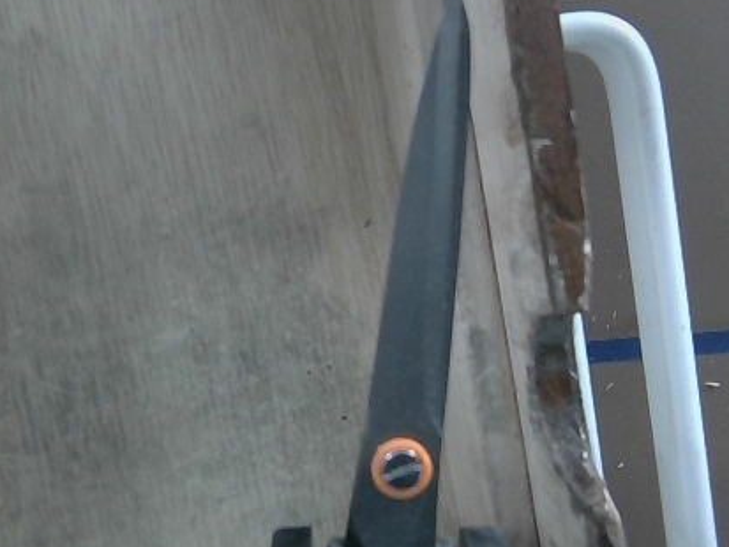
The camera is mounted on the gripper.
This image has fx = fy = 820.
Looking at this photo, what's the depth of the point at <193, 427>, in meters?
Maybe 0.218 meters.
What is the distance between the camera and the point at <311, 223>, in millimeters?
The point at <311, 223> sits about 219 millimeters away.
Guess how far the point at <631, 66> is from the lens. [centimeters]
About 19.4 centimeters from the camera.
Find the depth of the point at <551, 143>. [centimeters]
The camera is 16.1 centimeters from the point at <551, 143>.
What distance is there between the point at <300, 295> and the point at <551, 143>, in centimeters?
That's roughly 8.6 centimeters.
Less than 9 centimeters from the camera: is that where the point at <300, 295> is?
No.
